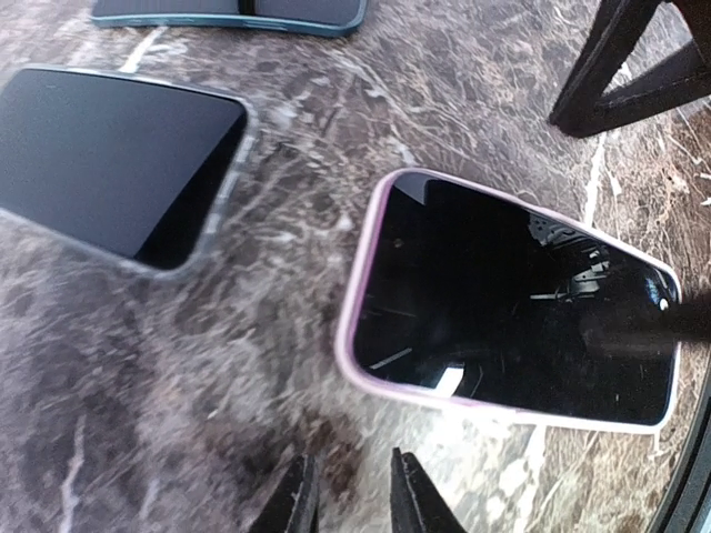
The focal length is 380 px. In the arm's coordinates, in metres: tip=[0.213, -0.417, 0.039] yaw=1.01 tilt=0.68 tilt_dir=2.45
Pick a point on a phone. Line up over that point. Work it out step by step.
Phone: pixel (474, 285)
Spot straight below the gripper: (348, 451)
Error right in the picture ≈ 0.040 m
Error up in the picture ≈ 0.052 m
Picture right, in the arm's axes = (cos(yaw), sin(yaw)) = (cos(1.01), sin(1.01)) = (0.532, 0.847)
Picture up, in the arm's axes = (-sin(yaw), cos(yaw)) = (-0.847, 0.532)
Move = error right * picture right + error up * picture up = 0.040 * (0.532, 0.847) + 0.052 * (-0.847, 0.532) = (-0.023, 0.062) m
Goal = tip + move = (0.213, -0.417) + (-0.023, 0.062) = (0.190, -0.355) m
Length of the move = sqrt((-0.023)^2 + 0.062^2) = 0.066 m
Lined up to begin with (within 0.02 m)? 0.066 >= 0.02, so no
